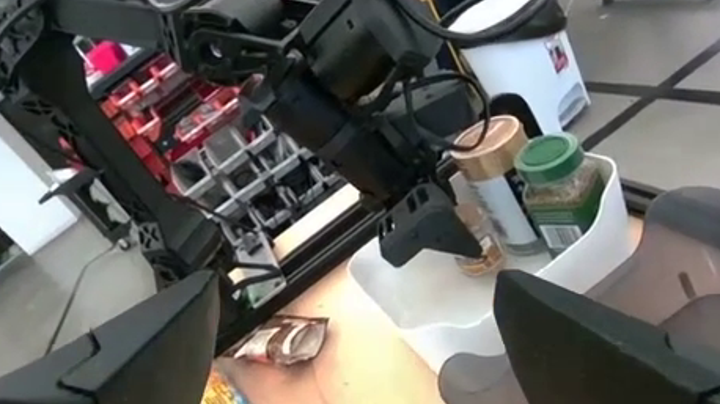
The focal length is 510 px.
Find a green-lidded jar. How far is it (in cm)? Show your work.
Position in the image: (562, 192)
Endpoints: (531, 139), (587, 226)
Size in pixels = sqrt((587 - 531)**2 + (226 - 139)**2) = 103 px
True size ~ 7.3 cm
Depth = focal length * true size / size in pixels = 510 * 7.3 / 103 = 36.1 cm
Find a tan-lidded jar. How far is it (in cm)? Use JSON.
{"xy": [489, 187], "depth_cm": 41.0}
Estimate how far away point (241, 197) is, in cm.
224.0
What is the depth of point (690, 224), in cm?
30.5
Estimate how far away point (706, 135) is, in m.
1.641
